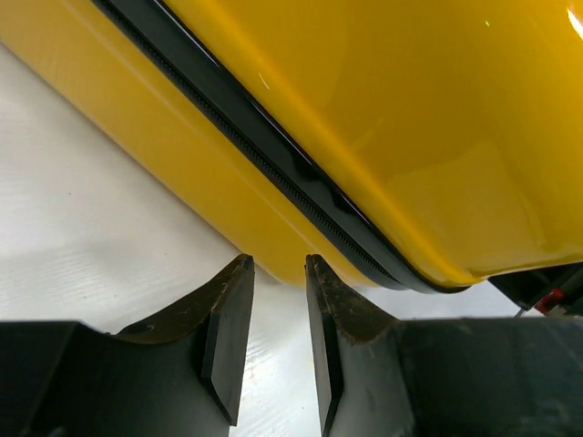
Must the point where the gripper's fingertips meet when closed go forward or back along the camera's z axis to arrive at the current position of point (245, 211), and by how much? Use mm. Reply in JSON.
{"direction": "forward", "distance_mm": 58}

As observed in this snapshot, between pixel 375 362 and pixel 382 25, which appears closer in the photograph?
pixel 375 362

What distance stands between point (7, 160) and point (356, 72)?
18.8 centimetres

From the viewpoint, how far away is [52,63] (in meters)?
0.185

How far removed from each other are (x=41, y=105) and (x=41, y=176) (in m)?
0.044

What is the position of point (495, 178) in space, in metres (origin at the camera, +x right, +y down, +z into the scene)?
(0.071, -0.016, 0.125)

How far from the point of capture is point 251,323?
0.257 metres

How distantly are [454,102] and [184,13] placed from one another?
97 millimetres

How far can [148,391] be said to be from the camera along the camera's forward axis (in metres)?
0.051

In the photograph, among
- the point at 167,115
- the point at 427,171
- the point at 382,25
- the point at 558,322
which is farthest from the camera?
the point at 167,115

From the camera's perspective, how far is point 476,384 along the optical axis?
30 millimetres

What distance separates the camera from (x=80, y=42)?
0.529 ft

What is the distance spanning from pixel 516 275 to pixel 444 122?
0.566 ft

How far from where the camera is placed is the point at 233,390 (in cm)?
9.9

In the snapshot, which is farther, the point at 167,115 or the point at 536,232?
the point at 167,115

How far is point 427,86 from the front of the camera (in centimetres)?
11.1

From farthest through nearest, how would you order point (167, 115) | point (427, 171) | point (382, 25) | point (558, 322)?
point (167, 115), point (427, 171), point (382, 25), point (558, 322)

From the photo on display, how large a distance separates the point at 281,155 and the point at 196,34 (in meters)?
0.054

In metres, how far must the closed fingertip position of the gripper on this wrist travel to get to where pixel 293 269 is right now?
0.087

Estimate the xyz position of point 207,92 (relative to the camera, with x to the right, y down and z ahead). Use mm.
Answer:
(-34, -52, 141)

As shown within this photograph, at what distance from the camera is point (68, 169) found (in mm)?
206

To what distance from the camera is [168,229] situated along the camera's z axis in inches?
9.26

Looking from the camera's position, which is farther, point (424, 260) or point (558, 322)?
point (424, 260)

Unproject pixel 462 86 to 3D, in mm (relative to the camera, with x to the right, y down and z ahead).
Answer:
(51, -42, 107)

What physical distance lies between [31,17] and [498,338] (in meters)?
0.220

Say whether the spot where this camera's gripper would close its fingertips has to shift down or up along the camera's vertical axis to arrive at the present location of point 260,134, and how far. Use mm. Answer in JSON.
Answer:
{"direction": "up", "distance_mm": 53}

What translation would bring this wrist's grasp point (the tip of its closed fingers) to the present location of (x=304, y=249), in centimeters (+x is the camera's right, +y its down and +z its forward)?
(1.2, -0.1, 5.8)
